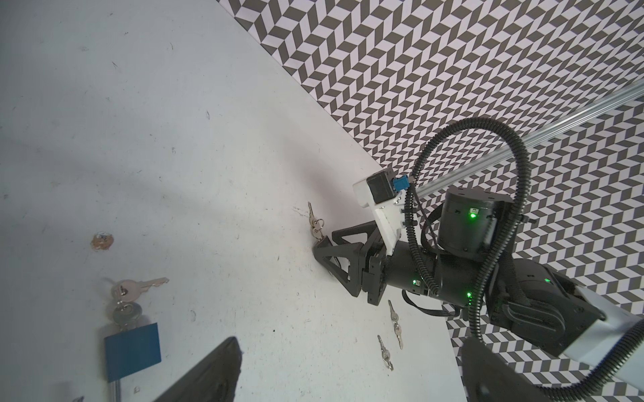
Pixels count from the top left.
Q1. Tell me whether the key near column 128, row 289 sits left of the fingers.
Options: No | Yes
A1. Yes

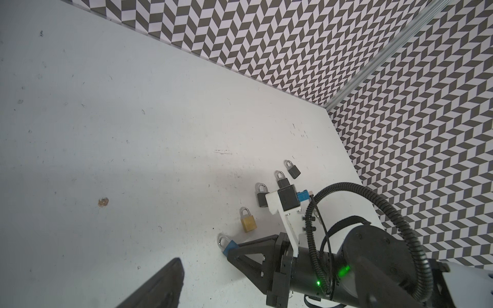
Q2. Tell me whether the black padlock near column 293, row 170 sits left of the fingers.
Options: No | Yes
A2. No

